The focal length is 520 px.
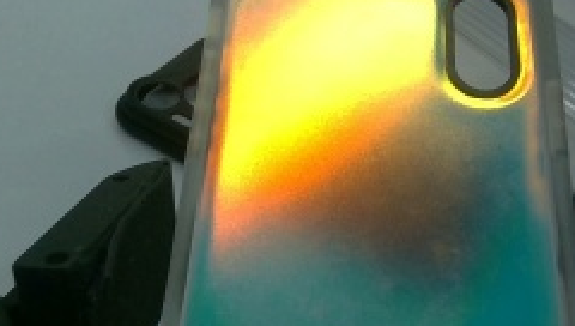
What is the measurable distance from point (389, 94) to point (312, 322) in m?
0.04

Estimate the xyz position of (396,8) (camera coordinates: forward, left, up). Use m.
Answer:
(0.100, -0.021, 0.030)

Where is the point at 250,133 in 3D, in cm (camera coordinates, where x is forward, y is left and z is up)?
(9.6, 0.7, 0.5)

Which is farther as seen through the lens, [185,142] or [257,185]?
[185,142]

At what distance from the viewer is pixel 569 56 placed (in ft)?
1.06

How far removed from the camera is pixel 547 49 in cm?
9.4

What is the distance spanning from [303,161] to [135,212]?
0.03 meters

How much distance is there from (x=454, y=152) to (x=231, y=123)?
4.0cm

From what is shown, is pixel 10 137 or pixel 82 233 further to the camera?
pixel 10 137

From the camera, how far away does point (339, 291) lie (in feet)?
0.28

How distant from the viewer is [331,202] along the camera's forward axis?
0.296ft

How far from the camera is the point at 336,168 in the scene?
3.62 inches

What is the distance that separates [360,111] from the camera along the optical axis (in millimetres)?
95

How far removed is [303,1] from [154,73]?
158 mm

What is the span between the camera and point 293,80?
0.320 ft

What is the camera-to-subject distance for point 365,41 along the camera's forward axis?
3.88 inches

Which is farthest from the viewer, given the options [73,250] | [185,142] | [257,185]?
[185,142]

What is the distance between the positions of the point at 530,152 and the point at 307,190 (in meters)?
0.04

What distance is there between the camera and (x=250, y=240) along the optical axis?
0.09 metres

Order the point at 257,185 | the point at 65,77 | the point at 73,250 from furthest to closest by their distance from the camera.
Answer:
1. the point at 65,77
2. the point at 257,185
3. the point at 73,250

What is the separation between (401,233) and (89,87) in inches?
7.94

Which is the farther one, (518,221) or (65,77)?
(65,77)

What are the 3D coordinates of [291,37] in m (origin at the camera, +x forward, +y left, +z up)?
(0.100, -0.001, 0.024)
